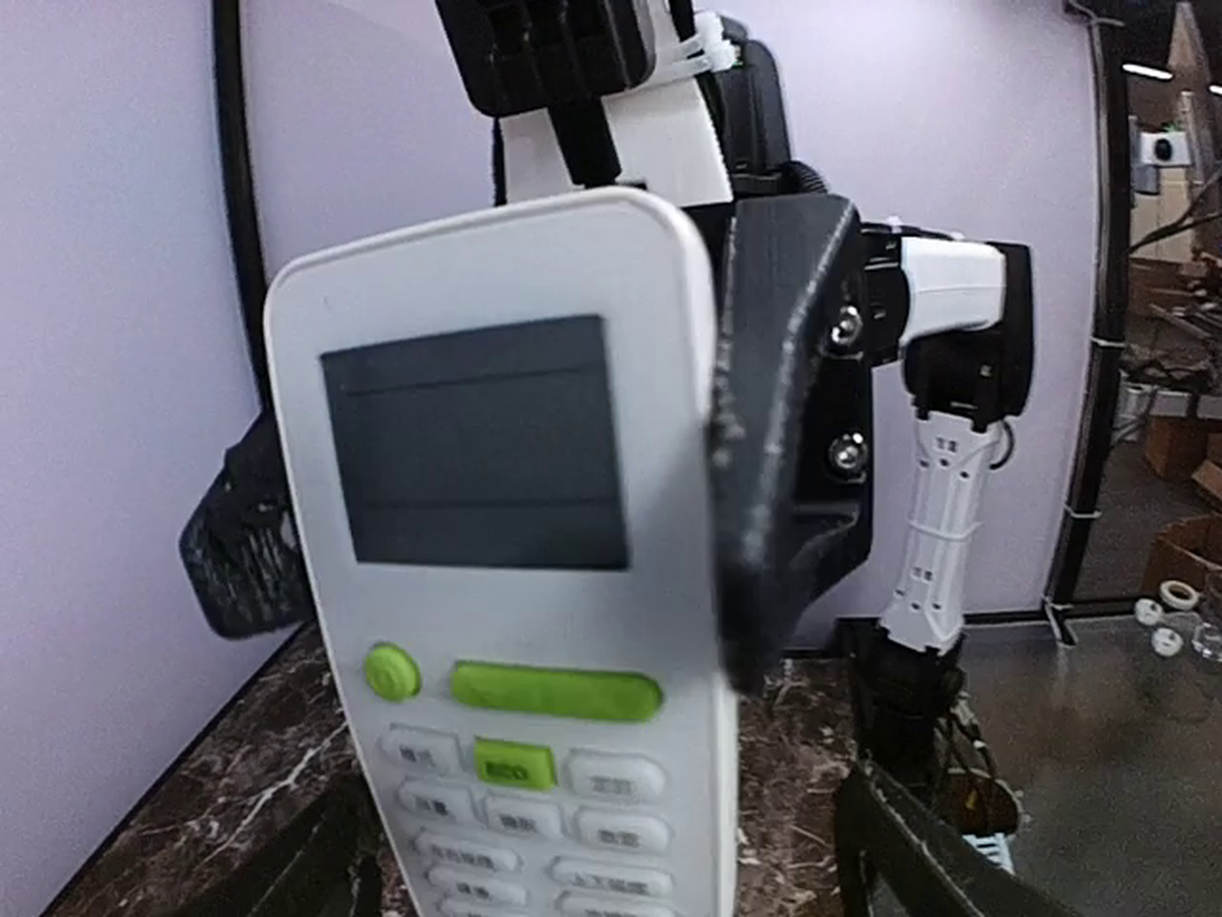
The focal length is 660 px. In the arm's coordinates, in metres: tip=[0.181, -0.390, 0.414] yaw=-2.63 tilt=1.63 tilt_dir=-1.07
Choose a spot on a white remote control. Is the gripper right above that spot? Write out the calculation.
White remote control: at (493, 373)
Where the gripper would land: (610, 808)
Error right in the picture ≈ -0.006 m
Error up in the picture ≈ -0.001 m
Picture right, in the arm's axes = (cos(yaw), sin(yaw)) = (cos(-2.63), sin(-2.63)) = (-0.872, -0.490)
Picture up, in the arm's axes = (-sin(yaw), cos(yaw)) = (0.490, -0.872)
Move = error right * picture right + error up * picture up = -0.006 * (-0.872, -0.490) + (-0.001) * (0.490, -0.872) = (0.005, 0.004) m
Target = tip + move = (0.181, -0.390) + (0.005, 0.004) = (0.186, -0.386) m
Distance to move = sqrt(0.005^2 + 0.004^2) = 0.006 m
Lined up (within 0.02 m)? 0.006 < 0.02, so yes
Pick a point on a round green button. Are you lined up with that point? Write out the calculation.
Round green button: at (392, 673)
Where the gripper would land: (610, 808)
Error right in the picture ≈ -0.026 m
Error up in the picture ≈ -0.003 m
Picture right, in the arm's axes = (cos(yaw), sin(yaw)) = (cos(-2.63), sin(-2.63)) = (-0.872, -0.490)
Picture up, in the arm's axes = (-sin(yaw), cos(yaw)) = (0.490, -0.872)
Move = error right * picture right + error up * picture up = -0.026 * (-0.872, -0.490) + (-0.003) * (0.490, -0.872) = (0.021, 0.015) m
Target = tip + move = (0.181, -0.390) + (0.021, 0.015) = (0.202, -0.375) m
Distance to move = sqrt(0.021^2 + 0.015^2) = 0.026 m
Lined up (within 0.02 m)? 0.026 >= 0.02, so no
